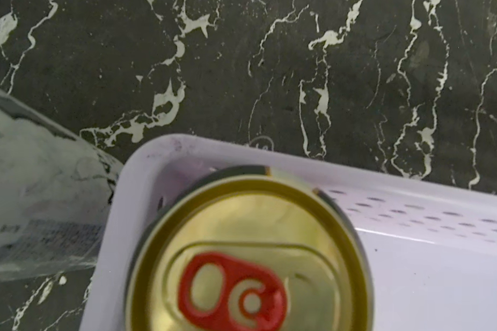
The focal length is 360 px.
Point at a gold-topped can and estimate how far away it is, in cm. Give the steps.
Pixel: (248, 294)
Endpoints: (125, 309), (372, 309)
Span in pixels = 372 − 125 = 247 px
True span ≈ 5.7 cm
Distance = focal length × true span ÷ span in pixels = 360 × 5.7 ÷ 247 = 8.3 cm
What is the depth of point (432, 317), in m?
0.193
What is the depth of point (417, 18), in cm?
23.1
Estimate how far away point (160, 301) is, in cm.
8.3
